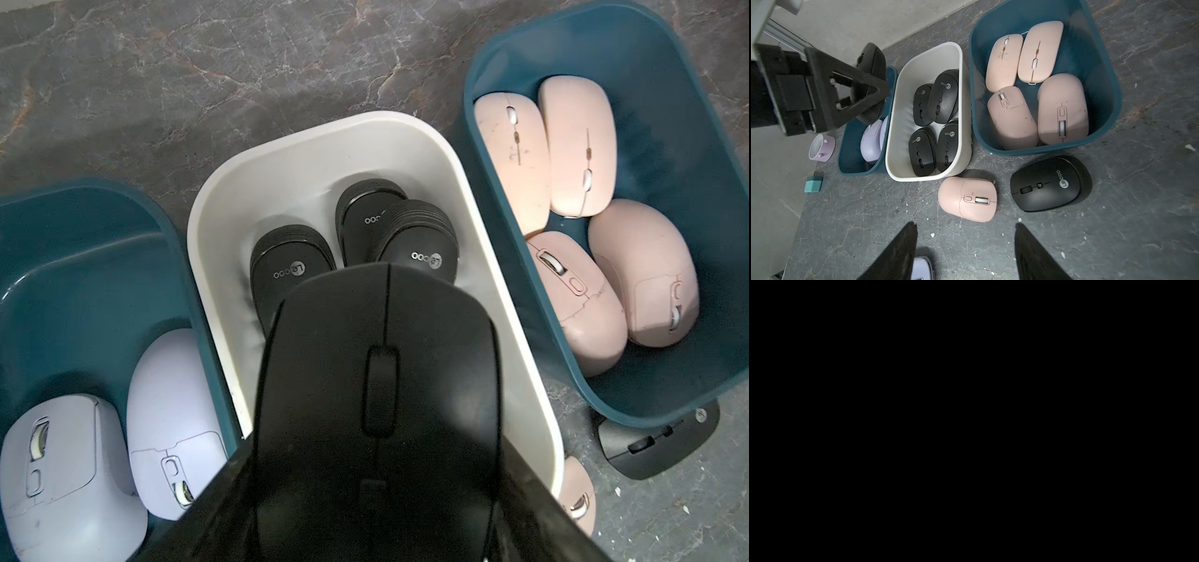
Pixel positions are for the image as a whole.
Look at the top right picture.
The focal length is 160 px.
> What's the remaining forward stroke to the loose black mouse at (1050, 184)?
3.6 inches
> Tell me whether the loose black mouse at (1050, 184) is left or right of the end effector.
right
